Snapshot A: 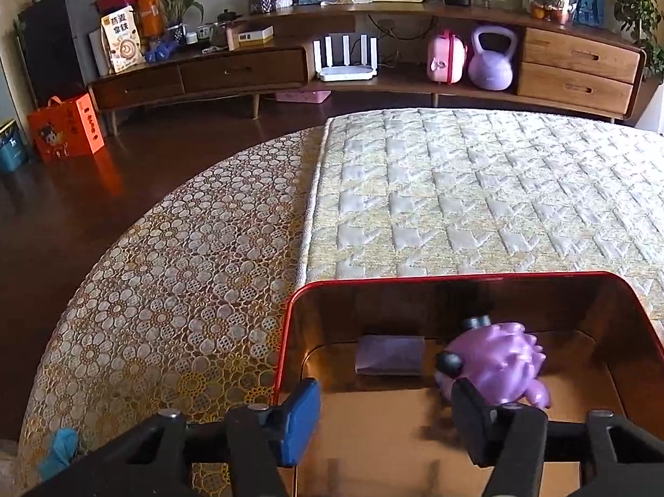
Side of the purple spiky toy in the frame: right.
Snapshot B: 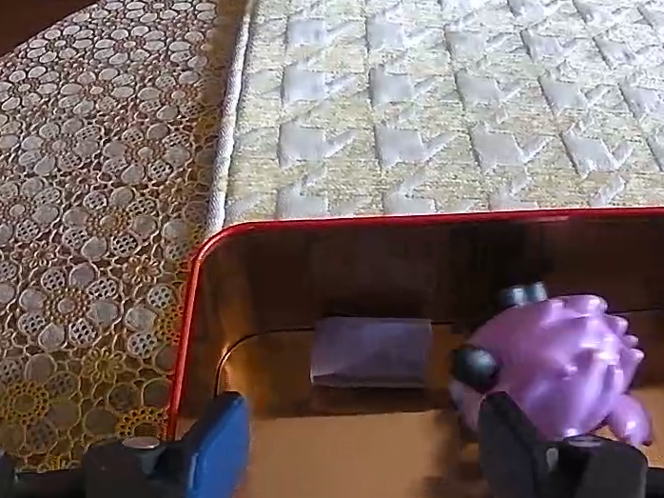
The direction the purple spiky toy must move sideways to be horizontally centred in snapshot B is left.
